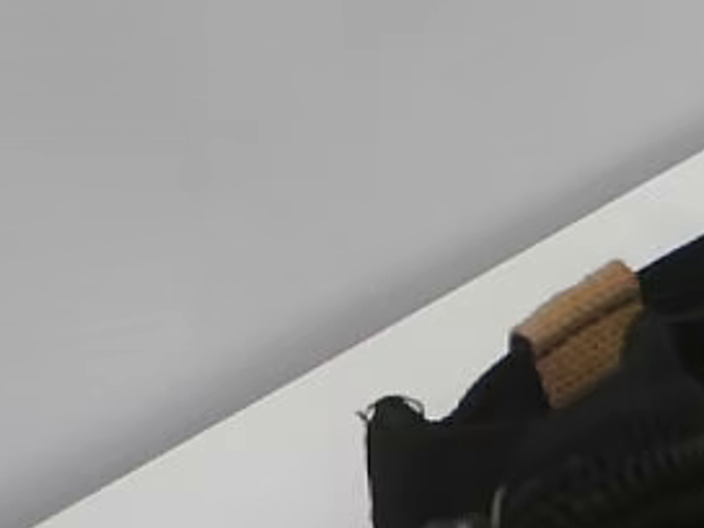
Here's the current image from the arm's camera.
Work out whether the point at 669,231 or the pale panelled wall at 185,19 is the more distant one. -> It's the point at 669,231.
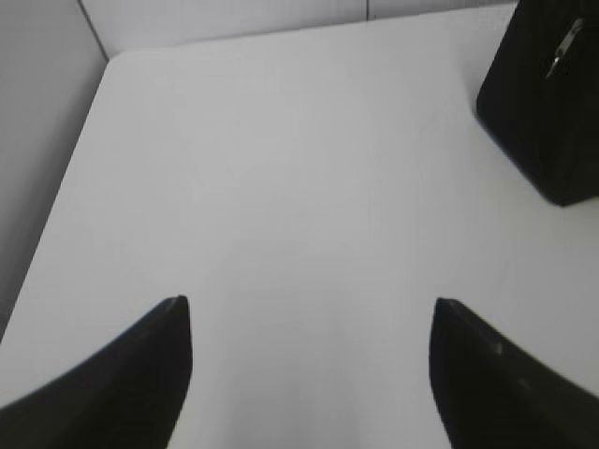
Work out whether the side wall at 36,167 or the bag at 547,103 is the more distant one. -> It's the side wall.
